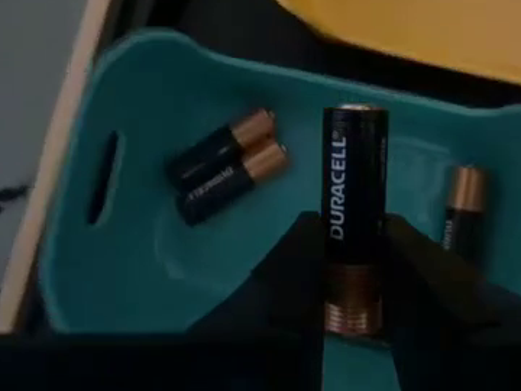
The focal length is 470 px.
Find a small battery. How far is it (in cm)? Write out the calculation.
Location: (222, 148)
Endpoints: (171, 180), (274, 116)
Apparent size = sqrt((274 - 171)^2 + (180 - 116)^2) = 121 px
Real size ≈ 4.9 cm
Depth = focal length * real size / apparent size = 470 * 4.9 / 121 = 19.0 cm
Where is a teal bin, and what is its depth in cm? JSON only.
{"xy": [138, 271], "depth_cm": 18.6}
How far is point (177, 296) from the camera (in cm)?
19.4
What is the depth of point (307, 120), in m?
0.194
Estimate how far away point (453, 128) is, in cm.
17.3
